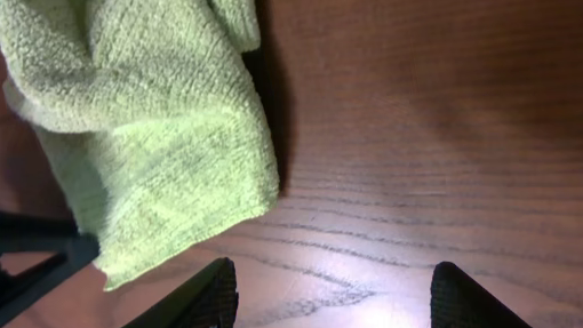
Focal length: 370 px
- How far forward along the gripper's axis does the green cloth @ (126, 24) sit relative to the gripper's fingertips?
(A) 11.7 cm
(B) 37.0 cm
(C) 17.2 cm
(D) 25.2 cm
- A
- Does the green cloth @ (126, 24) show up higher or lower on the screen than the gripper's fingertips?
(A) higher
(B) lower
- A
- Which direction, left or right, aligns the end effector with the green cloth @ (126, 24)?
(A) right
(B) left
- B
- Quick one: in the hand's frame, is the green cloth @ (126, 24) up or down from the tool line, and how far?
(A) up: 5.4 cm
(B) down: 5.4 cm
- A
